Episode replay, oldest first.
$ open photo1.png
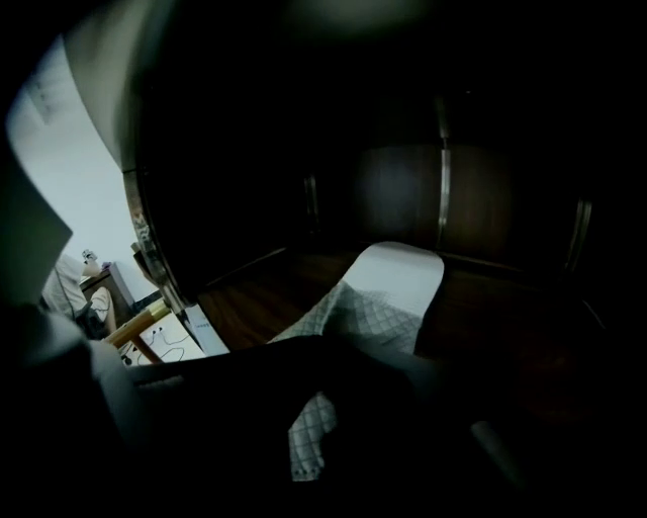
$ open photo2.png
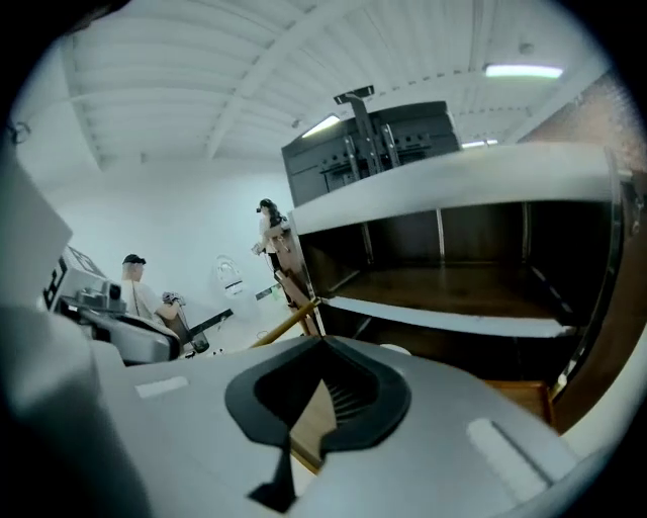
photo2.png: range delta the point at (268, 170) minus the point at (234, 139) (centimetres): 97.7
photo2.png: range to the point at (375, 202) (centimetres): 27.2
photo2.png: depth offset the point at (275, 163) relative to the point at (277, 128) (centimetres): 94.9
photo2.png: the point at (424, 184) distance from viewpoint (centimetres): 20.8
